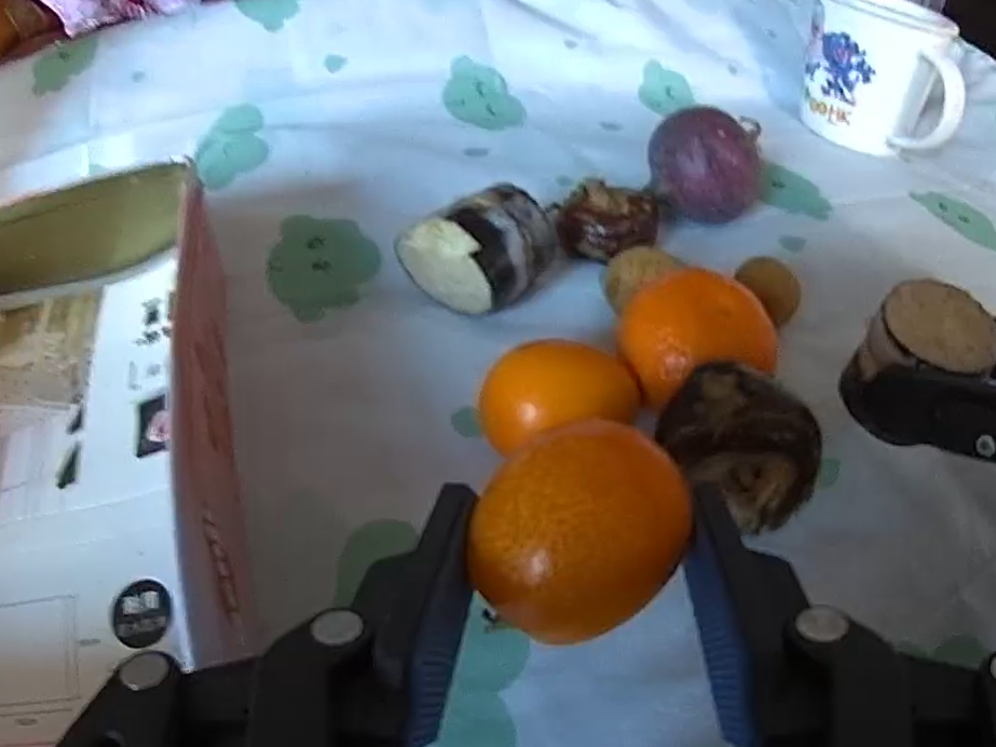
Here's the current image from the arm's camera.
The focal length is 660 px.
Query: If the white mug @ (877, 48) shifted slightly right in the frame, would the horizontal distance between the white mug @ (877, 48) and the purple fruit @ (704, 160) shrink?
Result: No.
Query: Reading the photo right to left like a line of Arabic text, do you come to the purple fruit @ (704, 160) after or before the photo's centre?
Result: Before.
